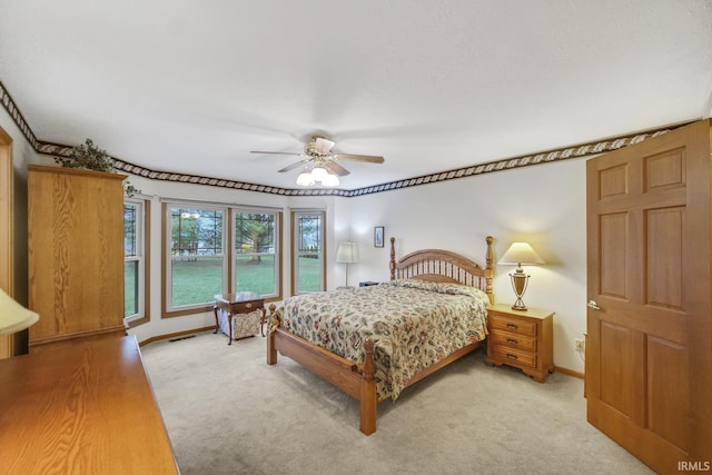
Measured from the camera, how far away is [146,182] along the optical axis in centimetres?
418

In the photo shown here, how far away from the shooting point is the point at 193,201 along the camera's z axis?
4691mm

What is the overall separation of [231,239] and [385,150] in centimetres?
316

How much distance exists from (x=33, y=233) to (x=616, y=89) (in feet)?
13.5

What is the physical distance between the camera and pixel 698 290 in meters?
1.71

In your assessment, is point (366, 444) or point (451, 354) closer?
point (366, 444)

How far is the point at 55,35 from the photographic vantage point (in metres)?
1.47

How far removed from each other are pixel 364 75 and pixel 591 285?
2339mm

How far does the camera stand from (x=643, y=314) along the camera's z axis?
200 cm

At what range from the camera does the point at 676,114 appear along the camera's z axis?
2449 millimetres

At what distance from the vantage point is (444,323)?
313 cm

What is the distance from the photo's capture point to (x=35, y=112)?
2.35 metres

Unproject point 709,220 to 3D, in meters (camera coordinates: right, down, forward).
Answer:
(1.92, -0.09, 1.66)

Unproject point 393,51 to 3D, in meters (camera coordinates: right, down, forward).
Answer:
(0.20, -1.00, 1.64)

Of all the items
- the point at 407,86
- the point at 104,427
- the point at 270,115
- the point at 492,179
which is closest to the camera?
the point at 104,427

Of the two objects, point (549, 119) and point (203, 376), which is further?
point (203, 376)

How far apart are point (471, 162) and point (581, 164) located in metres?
1.17

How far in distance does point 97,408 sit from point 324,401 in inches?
78.7

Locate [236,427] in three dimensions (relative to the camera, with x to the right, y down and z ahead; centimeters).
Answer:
(-95, 151, 243)

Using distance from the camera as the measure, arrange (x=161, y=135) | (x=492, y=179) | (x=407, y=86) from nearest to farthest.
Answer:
1. (x=407, y=86)
2. (x=161, y=135)
3. (x=492, y=179)

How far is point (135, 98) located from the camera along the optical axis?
2.15m

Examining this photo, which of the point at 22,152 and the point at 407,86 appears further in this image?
the point at 22,152

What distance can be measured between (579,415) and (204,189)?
17.4 feet
